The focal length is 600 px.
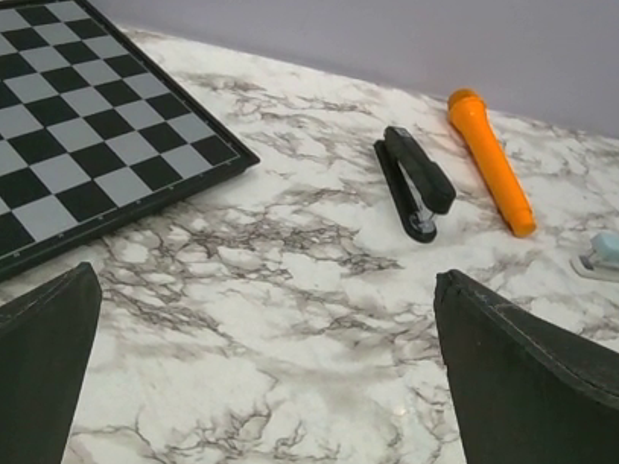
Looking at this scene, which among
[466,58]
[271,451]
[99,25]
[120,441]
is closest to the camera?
[120,441]

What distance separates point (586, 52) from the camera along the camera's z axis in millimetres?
844

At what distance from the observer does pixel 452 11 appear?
761 millimetres

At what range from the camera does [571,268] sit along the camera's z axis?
0.69 m

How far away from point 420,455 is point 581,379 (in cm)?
40.6

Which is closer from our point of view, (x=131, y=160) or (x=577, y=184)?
(x=131, y=160)

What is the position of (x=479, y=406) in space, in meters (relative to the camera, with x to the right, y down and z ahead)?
(0.033, 0.034, 0.118)

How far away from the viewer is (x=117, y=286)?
45.7 centimetres

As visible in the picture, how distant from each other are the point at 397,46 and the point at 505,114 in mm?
220

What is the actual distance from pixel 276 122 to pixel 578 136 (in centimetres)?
52.9

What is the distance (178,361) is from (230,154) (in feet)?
0.73

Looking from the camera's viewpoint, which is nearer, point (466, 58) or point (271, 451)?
point (271, 451)

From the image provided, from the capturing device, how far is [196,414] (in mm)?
414

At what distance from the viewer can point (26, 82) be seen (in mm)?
540

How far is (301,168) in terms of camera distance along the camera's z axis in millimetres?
636

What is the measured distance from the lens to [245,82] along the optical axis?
70.6 centimetres

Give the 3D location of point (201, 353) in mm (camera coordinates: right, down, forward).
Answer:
(-81, 90, 446)

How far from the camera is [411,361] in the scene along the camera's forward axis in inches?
20.26

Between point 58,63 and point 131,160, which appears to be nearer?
point 131,160

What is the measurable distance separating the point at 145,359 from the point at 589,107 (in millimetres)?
797

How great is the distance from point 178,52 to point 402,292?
38.8cm

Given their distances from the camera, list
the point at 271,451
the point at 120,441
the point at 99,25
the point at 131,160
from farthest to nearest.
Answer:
the point at 99,25, the point at 131,160, the point at 271,451, the point at 120,441

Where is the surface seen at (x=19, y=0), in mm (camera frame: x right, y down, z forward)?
(-314, -249, 618)
